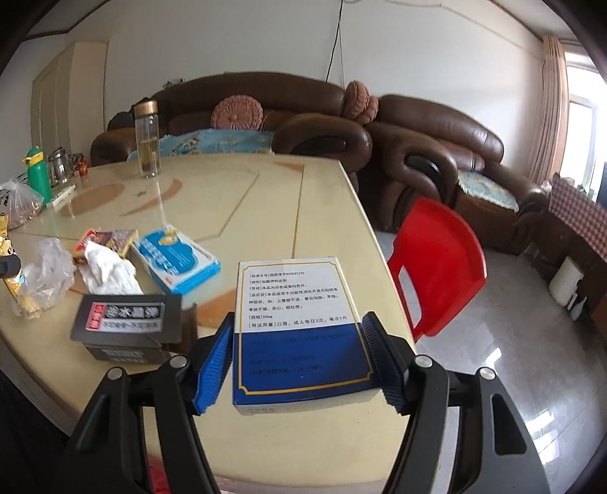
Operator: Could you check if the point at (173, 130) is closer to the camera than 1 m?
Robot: nope
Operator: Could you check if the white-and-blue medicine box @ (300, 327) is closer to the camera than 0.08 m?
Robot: nope
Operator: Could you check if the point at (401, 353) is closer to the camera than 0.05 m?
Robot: nope
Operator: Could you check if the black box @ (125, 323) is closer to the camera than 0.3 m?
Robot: yep
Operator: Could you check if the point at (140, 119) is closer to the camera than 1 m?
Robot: yep
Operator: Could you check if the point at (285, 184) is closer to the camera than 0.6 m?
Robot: yep
